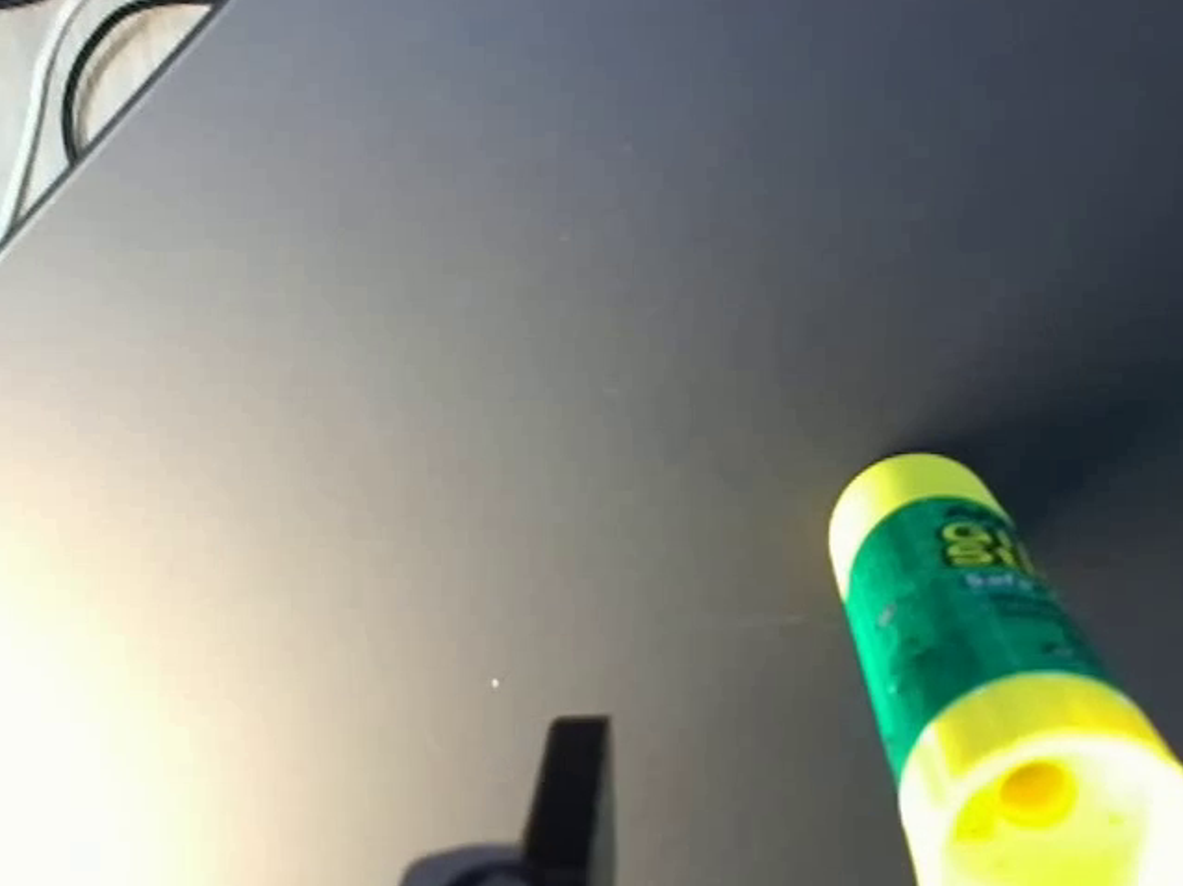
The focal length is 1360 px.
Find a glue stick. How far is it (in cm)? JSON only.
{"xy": [1052, 801], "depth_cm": 15.2}
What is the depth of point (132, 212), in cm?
23.0
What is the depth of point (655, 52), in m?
0.220
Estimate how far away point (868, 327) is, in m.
0.237
